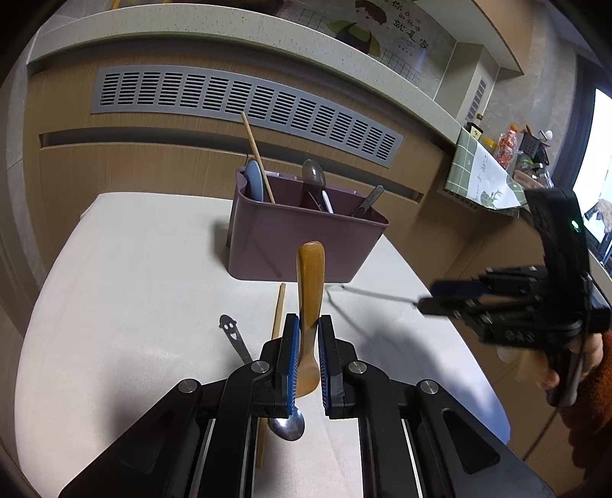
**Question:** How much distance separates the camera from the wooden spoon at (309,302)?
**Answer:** 0.111 m

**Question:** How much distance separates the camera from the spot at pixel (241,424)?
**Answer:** 0.050 m

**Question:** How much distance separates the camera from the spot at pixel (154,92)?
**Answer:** 0.229 m

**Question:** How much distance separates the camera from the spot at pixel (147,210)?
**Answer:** 0.294 m

